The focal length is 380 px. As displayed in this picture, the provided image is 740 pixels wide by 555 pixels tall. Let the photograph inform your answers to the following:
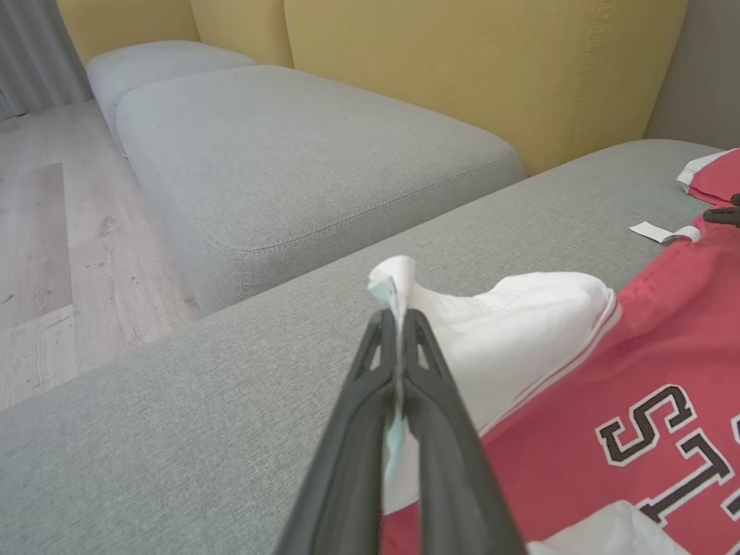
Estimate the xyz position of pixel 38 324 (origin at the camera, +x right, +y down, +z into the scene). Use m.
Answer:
(-0.781, 0.110, 0.910)

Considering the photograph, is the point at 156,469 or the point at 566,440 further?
the point at 156,469

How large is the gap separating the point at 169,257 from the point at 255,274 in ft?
2.475

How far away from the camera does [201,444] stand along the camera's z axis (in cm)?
21.7

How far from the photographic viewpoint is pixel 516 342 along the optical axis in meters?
0.129

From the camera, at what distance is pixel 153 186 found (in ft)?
2.450

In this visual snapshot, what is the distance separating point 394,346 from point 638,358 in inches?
8.30

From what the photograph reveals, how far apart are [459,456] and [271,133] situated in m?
0.698

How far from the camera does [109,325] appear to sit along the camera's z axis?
883mm

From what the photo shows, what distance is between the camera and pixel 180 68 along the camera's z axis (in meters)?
1.355

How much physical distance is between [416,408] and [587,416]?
6.75 inches

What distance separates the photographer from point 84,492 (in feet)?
0.669

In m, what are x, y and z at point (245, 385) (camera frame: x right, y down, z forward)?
(-0.081, 0.071, 0.248)

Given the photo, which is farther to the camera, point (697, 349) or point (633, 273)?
point (633, 273)

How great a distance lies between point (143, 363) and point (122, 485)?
0.104 metres

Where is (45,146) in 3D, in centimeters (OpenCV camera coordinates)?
(-165.4, -66.6, 198.9)

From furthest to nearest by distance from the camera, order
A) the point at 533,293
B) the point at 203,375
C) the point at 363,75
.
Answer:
the point at 363,75
the point at 203,375
the point at 533,293

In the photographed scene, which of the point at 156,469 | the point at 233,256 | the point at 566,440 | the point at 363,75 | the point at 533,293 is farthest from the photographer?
the point at 363,75

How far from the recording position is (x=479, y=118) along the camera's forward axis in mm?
764

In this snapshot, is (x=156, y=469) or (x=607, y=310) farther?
(x=156, y=469)

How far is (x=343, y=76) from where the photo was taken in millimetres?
1145

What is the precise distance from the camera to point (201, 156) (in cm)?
64.9

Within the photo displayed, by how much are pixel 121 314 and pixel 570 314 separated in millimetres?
1016
